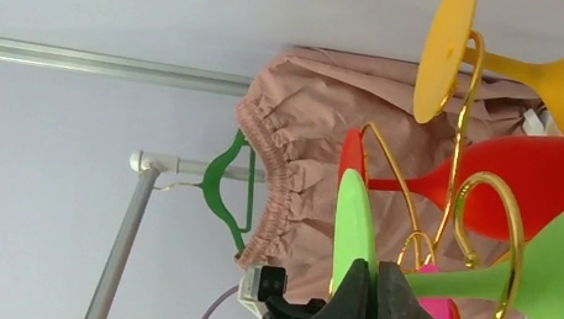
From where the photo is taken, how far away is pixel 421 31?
564 millimetres

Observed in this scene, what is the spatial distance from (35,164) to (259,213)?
14.68 inches

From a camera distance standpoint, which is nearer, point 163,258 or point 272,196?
point 272,196

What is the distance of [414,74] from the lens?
2.224 ft

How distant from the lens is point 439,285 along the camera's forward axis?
0.431 feet

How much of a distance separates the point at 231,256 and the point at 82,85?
0.363 metres

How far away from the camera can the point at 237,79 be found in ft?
3.013

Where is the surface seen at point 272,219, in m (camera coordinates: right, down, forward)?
(-0.012, 0.088, 0.784)

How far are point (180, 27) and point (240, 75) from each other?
0.221 meters

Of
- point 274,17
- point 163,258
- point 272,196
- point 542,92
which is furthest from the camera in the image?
point 163,258

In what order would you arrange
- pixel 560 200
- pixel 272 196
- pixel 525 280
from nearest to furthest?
pixel 525 280, pixel 560 200, pixel 272 196

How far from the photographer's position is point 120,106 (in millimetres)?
932

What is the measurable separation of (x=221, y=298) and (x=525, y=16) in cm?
63.7

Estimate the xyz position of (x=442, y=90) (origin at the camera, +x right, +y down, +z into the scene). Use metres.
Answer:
(0.074, -0.032, 0.241)

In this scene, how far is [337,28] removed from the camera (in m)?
0.598

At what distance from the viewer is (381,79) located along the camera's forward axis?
67.6cm

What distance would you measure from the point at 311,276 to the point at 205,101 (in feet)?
1.123

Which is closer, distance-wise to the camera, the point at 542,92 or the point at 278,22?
the point at 542,92

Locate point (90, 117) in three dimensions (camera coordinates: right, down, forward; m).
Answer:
(-0.300, -0.065, 0.929)

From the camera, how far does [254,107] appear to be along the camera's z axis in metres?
0.704

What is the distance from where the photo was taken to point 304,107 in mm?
702

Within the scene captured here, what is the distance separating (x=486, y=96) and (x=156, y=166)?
0.464 metres
